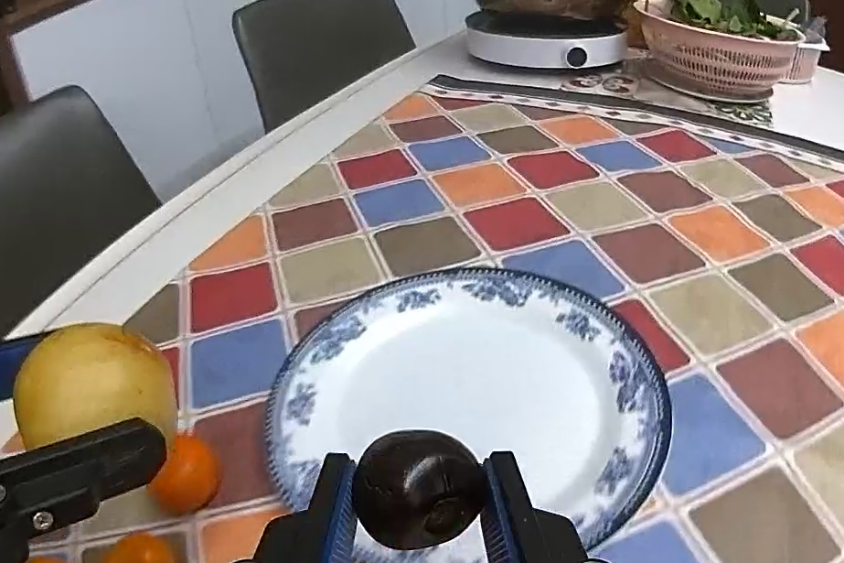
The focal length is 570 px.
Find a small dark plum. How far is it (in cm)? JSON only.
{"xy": [417, 481], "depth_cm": 10.9}
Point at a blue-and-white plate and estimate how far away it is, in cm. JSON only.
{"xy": [518, 362], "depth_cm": 32.4}
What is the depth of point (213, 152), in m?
1.162
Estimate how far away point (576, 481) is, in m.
0.259
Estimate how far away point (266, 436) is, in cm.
28.9
